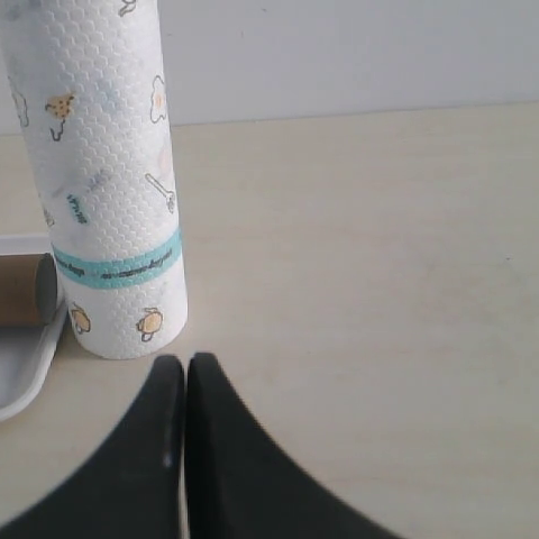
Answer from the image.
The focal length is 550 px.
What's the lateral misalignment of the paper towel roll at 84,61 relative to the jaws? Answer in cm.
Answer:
left 4.6 cm
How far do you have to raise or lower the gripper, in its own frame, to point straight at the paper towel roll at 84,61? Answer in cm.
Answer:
up 6.3 cm
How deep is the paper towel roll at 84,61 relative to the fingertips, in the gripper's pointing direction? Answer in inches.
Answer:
6.7 in
